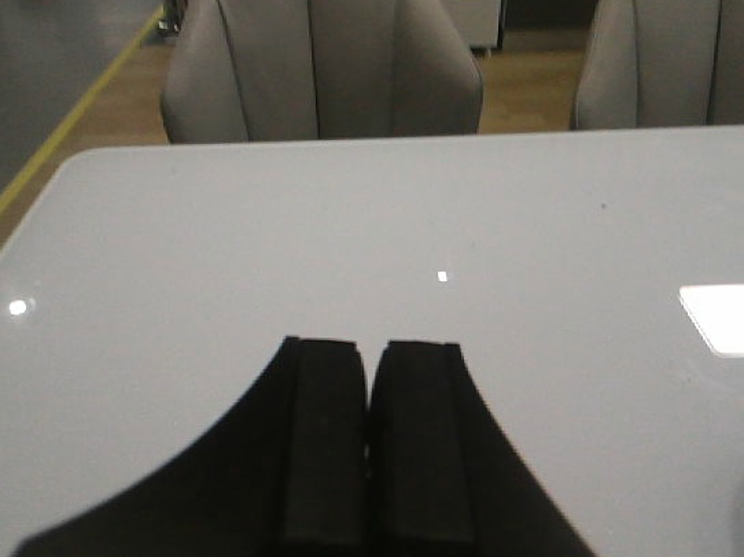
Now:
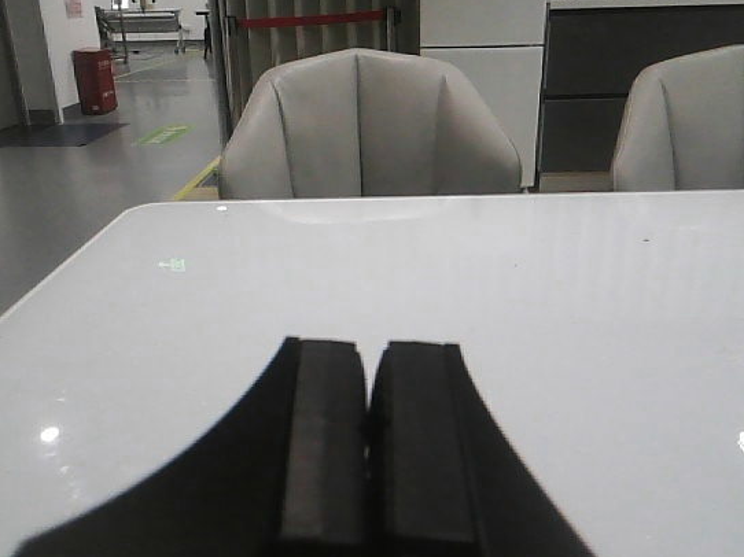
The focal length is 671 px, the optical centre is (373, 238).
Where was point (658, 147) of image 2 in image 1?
[623, 68]
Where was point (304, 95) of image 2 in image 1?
[248, 1]
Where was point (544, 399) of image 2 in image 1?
hidden
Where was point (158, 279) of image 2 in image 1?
[107, 264]
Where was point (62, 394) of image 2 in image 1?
[20, 433]
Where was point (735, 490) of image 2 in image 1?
[663, 541]
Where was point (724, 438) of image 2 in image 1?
[658, 475]
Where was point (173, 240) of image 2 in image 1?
[119, 205]
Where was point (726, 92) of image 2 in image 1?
[699, 3]
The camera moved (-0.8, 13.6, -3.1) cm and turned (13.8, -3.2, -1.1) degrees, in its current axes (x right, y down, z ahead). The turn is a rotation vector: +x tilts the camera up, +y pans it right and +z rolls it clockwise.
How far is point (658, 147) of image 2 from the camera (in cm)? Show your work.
Match in image 1: (623, 68)
Lens distortion: small
Corrected for the turn = (623, 68) rotated by (-13.8, 3.2, 1.1) degrees = (660, 236)
Parallax in y = 236 - 147 = 89 px
Pixels from centre = 236 - 238 = -2 px
Depth = (focal length × move down - pixels from centre × move ahead) / parallax = (671 × 13.6 - (-2) × (-3.1)) / 89 = (9125.6 - 6.2) / 89 = 9119.4 / 89 = 102.5 cm
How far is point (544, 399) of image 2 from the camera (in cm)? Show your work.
Match in image 1: hidden, so can't triangulate
Estimated depth ≈ 45.3 cm
